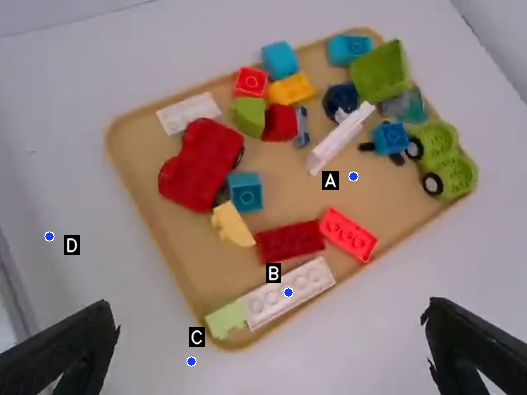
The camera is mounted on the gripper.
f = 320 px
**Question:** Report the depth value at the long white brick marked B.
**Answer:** About 313 millimeters

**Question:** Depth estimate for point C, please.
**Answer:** About 293 millimeters

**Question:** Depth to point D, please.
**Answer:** About 299 millimeters

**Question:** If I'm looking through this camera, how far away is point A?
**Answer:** About 377 millimeters

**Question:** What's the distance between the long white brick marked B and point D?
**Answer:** About 233 millimeters

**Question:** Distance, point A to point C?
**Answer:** About 258 millimeters

